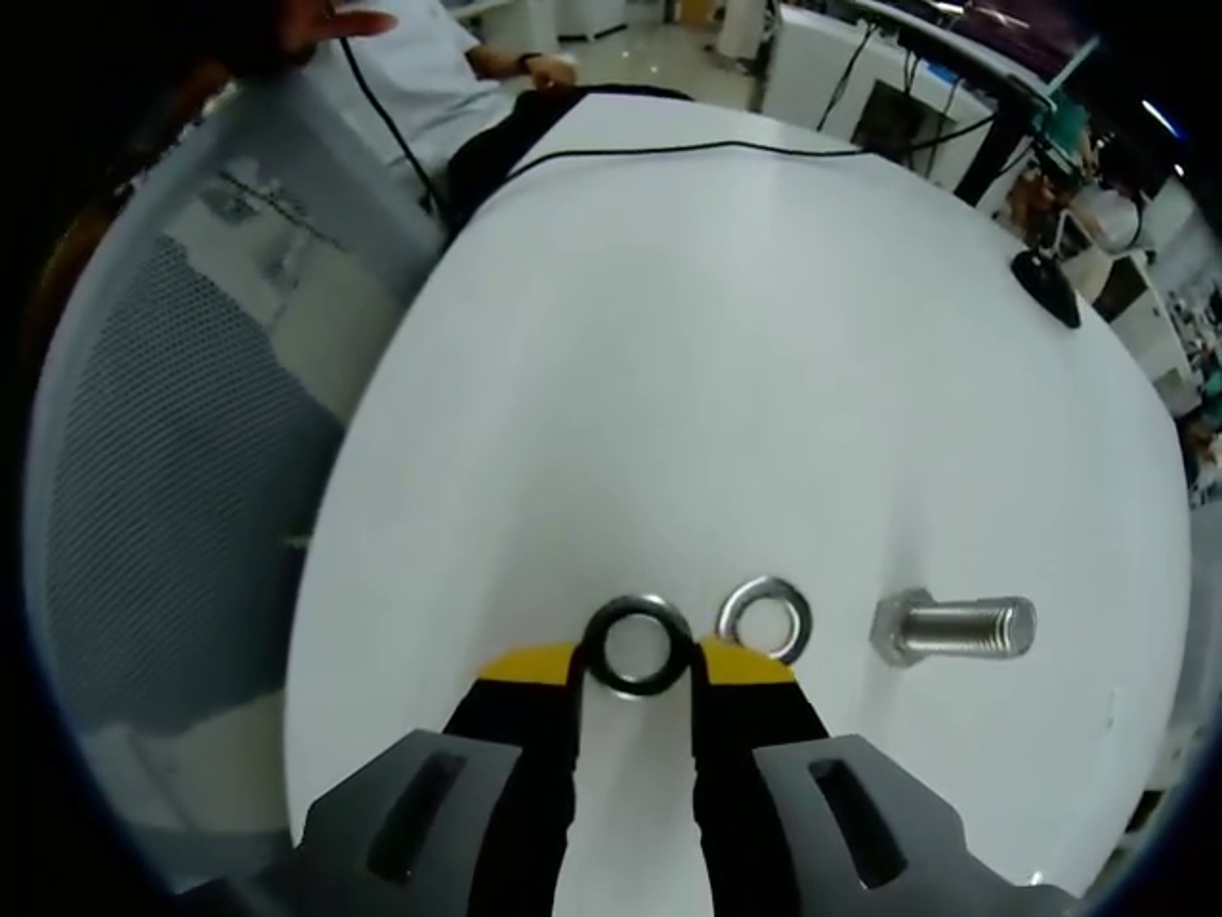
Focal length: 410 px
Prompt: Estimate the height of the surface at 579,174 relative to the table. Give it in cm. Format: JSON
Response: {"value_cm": 0.0}

